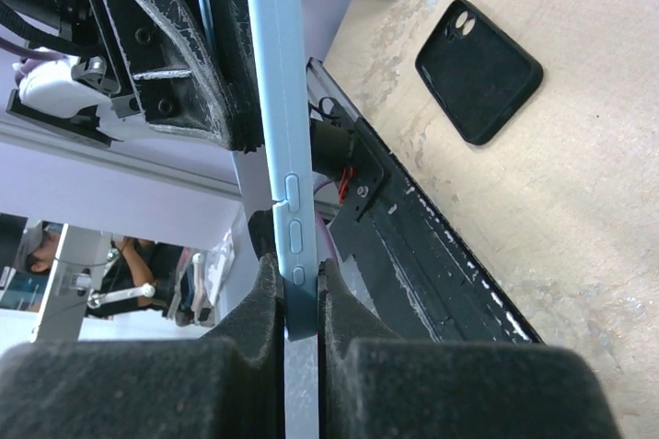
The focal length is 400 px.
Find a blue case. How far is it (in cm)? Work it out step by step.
Position in the image: (283, 144)
Endpoints: (268, 169), (311, 165)
Apparent size = √((311 − 268)² + (169 − 165)²) = 43 px
Actual size ≈ 1.1 cm
Distance = focal length × actual size ÷ apparent size = 400 × 1.1 ÷ 43 = 10.2 cm
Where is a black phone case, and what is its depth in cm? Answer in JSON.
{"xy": [480, 75], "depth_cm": 33.9}
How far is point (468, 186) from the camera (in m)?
0.333
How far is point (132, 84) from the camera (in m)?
0.177
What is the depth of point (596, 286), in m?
0.229
